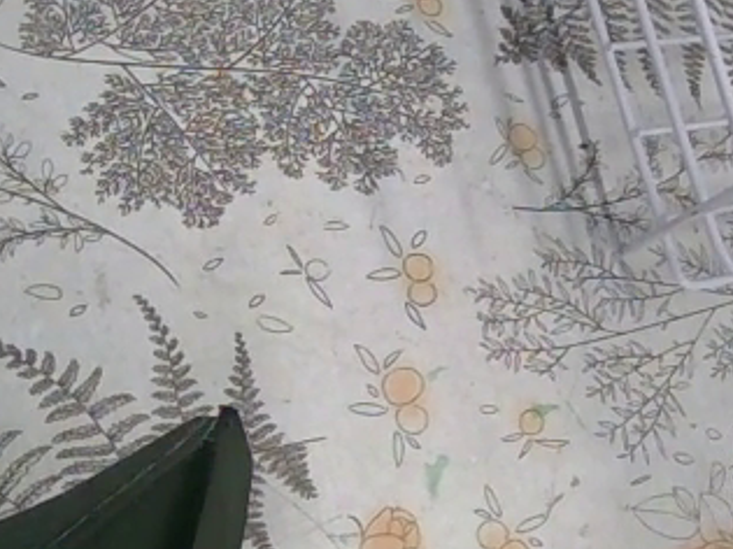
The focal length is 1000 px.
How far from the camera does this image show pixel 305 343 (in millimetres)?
287

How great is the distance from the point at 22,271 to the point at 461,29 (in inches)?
6.18

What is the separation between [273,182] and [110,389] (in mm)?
74

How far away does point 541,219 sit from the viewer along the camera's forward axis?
0.323m

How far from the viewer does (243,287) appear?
28.6 cm

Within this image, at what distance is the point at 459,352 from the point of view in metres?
0.301

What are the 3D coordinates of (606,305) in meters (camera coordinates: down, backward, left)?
(0.010, -0.323, -0.080)

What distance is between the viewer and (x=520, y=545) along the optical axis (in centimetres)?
29.2

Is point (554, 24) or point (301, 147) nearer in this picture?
point (301, 147)

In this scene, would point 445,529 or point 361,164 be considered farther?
point 361,164

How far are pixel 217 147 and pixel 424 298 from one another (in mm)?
74

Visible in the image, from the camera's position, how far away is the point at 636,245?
32.8 cm

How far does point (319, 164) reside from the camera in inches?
11.91

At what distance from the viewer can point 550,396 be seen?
307mm

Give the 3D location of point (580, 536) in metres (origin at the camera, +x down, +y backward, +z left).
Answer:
(0.080, -0.299, -0.066)

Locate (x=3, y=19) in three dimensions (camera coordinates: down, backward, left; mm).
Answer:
(-68, -284, 95)

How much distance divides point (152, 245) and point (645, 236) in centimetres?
15.6

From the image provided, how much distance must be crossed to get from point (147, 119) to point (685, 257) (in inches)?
7.15

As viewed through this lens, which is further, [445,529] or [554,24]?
[554,24]

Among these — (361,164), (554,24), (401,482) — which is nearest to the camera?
(401,482)

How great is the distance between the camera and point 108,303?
273 millimetres

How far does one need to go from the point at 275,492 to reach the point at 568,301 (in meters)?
0.112

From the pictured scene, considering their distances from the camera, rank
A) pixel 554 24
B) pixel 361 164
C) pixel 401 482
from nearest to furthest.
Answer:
pixel 401 482, pixel 361 164, pixel 554 24
